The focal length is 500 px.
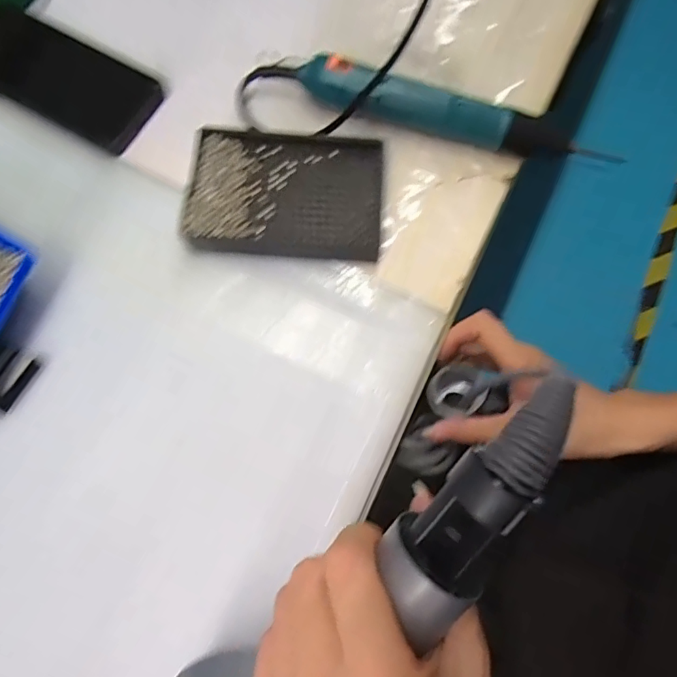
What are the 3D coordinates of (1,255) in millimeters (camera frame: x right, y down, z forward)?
(-213, -53, 319)

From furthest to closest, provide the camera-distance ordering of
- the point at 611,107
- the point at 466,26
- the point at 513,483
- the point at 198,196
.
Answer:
the point at 611,107 → the point at 466,26 → the point at 198,196 → the point at 513,483

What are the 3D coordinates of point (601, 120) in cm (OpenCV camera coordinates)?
(41.3, -34.4, 79.5)

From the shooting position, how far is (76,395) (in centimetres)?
35.2

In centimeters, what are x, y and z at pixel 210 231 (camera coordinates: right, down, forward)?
(-8.9, -7.4, 35.2)

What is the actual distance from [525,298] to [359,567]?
1013mm

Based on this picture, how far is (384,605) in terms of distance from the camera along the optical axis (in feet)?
0.561

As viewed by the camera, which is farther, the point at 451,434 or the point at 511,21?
the point at 511,21

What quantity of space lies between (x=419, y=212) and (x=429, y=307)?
0.075 metres

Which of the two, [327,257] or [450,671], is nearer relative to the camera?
[450,671]

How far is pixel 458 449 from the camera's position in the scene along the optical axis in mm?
358

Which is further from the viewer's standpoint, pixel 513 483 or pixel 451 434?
pixel 451 434

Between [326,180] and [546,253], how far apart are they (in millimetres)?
770

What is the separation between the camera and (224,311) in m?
0.359

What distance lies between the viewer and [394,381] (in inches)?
13.72

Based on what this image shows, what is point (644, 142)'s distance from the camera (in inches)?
32.85

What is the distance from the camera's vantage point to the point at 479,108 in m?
0.375

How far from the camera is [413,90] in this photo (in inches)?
14.60

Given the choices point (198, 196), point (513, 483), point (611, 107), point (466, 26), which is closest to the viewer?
point (513, 483)

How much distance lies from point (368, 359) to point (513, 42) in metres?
0.316

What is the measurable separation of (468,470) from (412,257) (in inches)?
8.98

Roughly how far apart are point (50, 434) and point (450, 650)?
0.959 feet

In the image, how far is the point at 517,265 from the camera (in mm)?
1033
